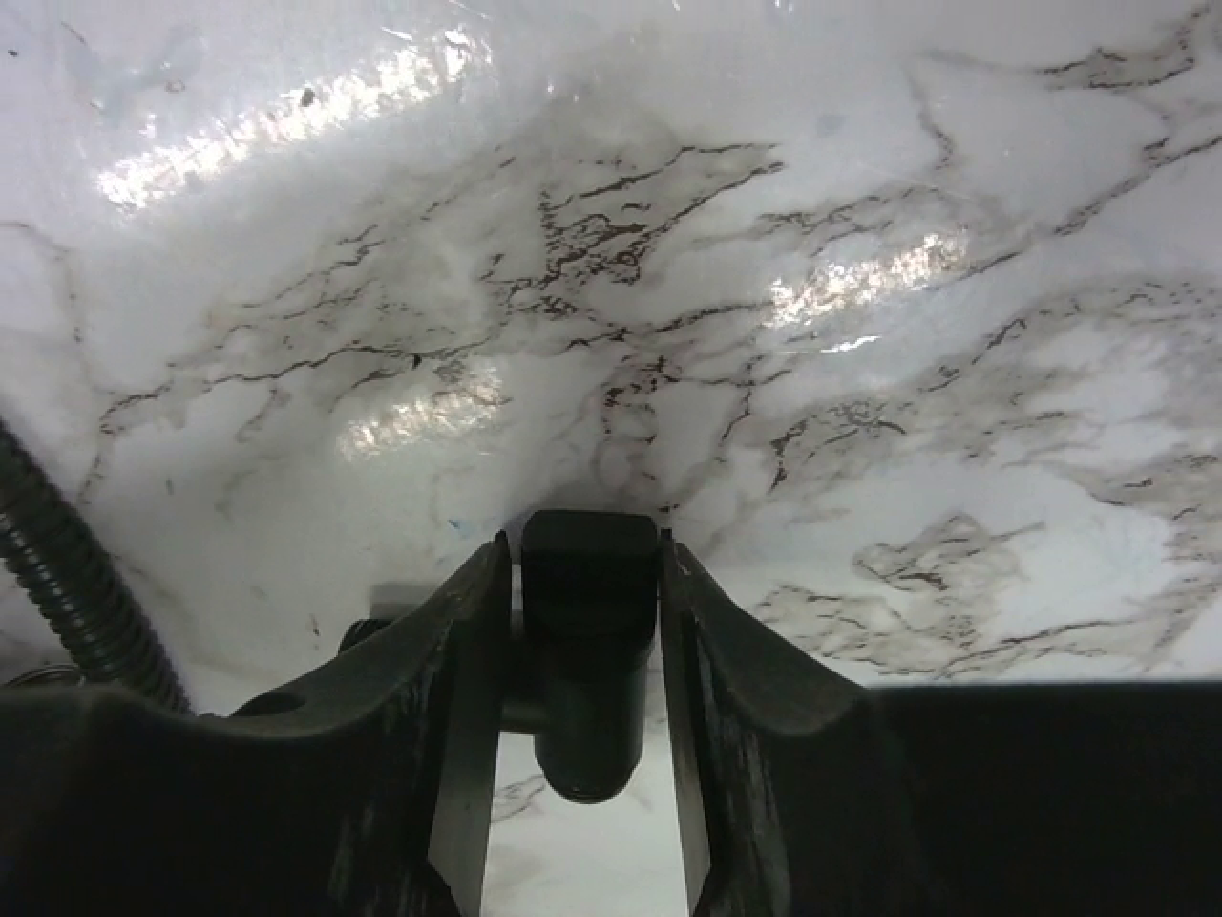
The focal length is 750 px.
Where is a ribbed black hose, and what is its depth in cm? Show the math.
Position in the image: (52, 553)
Edge pixels: (37, 606), (108, 555)
Apparent size = √((108 - 37)² + (606 - 555)²) = 87 px
Real size ≈ 1.8 cm
Depth = focal length × real size / apparent size = 750 × 1.8 / 87 = 15.5 cm
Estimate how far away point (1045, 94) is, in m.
0.113
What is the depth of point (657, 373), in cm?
13.6
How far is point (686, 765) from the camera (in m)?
0.099
